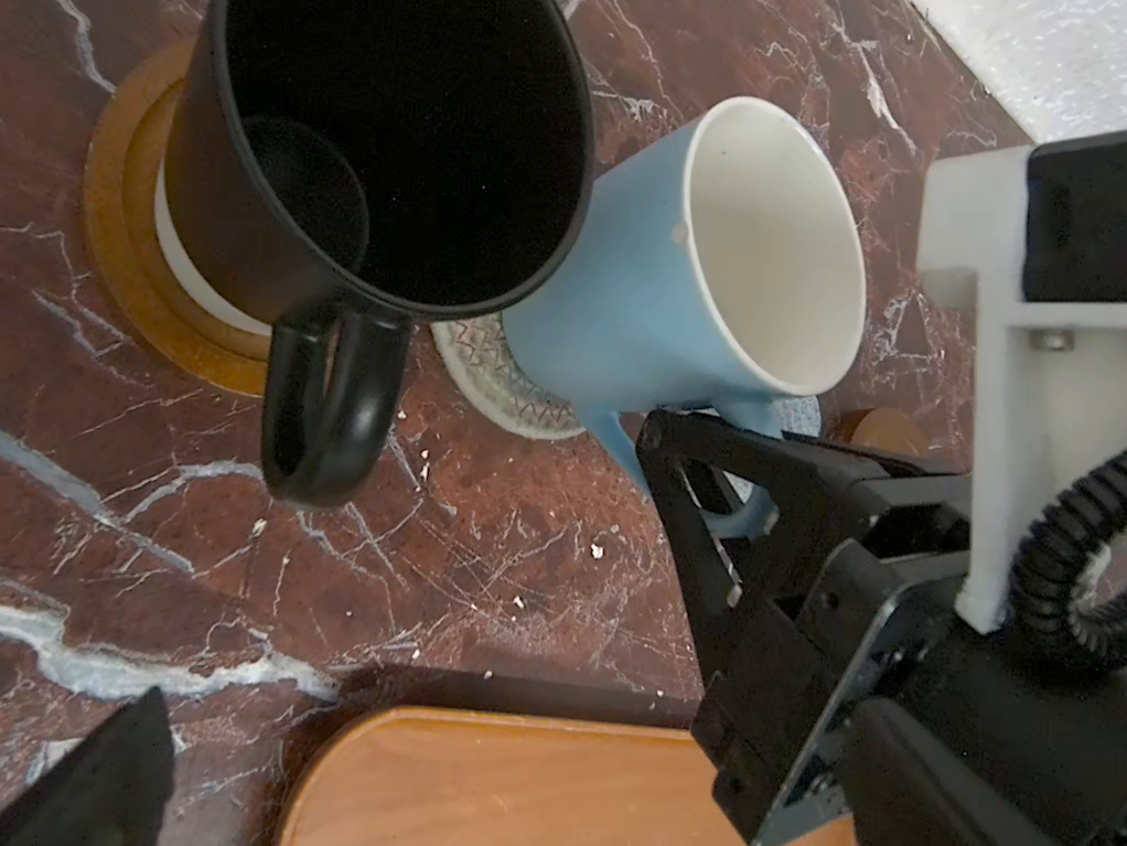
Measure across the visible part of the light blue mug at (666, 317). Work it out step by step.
Real span ≈ 11.6 cm
Opposite edges: (543, 392), (849, 207)
Span in pixels = √((849 − 543)² + (392 − 207)²) = 358 px
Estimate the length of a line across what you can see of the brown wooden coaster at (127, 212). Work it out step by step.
Real span ≈ 8.2 cm
Opposite edges: (122, 84), (201, 380)
Span in pixels = √((201 − 122)² + (380 − 84)²) = 306 px
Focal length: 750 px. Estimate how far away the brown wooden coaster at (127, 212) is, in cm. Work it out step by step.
Depth = focal length × real span / span in pixels = 750 × 8.2 / 306 = 20.1 cm
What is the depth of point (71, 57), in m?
0.214
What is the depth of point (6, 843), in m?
0.069
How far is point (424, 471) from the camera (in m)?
0.261
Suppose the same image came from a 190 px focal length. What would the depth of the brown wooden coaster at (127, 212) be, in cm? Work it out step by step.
Depth = focal length × real span / span in pixels = 190 × 8.2 / 306 = 5.1 cm
